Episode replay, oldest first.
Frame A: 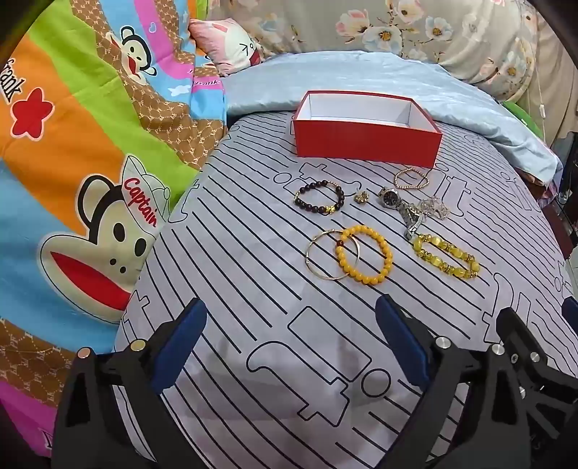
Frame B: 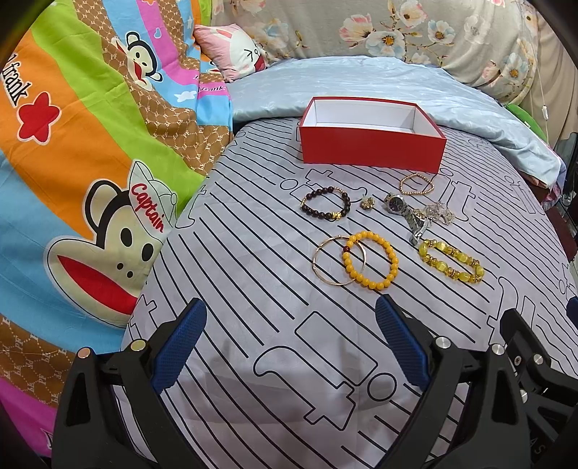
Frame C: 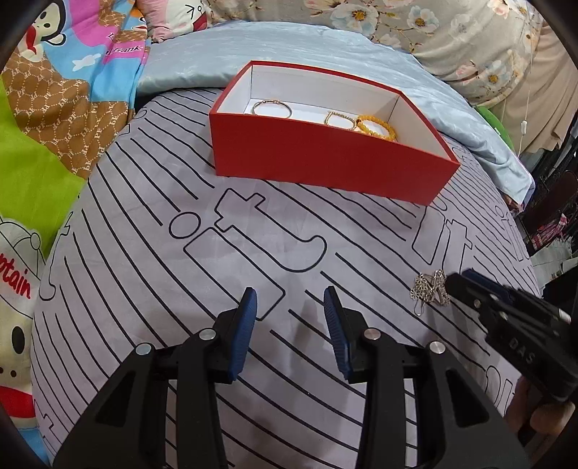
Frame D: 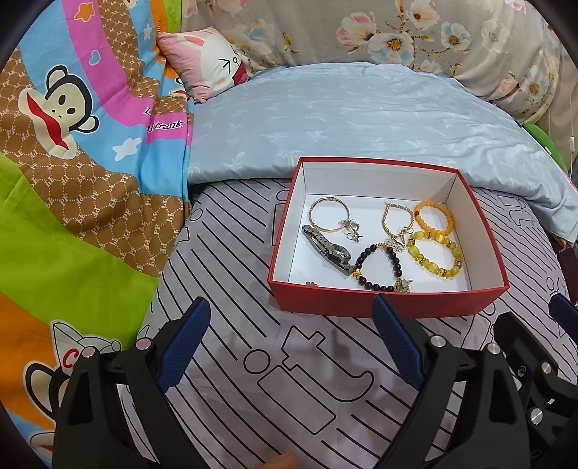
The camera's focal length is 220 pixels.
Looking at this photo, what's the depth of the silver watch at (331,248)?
246 millimeters.
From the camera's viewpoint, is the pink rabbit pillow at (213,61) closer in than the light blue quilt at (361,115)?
No.
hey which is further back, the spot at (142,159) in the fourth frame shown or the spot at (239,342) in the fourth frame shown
The spot at (142,159) in the fourth frame shown.
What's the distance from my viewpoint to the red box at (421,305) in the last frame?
160 millimeters.
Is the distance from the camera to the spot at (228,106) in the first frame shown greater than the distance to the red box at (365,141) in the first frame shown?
Yes.
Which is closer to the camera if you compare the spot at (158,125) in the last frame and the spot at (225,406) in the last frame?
The spot at (225,406) in the last frame.
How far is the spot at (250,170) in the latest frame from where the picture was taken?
336 millimeters.
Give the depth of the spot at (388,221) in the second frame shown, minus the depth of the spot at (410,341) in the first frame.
181 millimeters.
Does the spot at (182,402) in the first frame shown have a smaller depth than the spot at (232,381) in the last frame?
Yes.
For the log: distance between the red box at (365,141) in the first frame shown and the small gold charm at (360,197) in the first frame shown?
96 millimeters.
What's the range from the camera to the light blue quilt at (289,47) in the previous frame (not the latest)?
411 millimeters.
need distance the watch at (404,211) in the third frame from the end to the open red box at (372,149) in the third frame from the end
109 millimeters.
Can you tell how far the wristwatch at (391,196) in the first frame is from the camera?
252 millimeters.
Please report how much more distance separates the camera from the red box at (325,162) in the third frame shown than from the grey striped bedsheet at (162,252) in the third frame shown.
31 millimeters.
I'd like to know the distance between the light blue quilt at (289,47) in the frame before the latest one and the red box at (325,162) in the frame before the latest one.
473 millimeters.
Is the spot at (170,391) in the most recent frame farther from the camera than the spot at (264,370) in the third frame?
Yes.
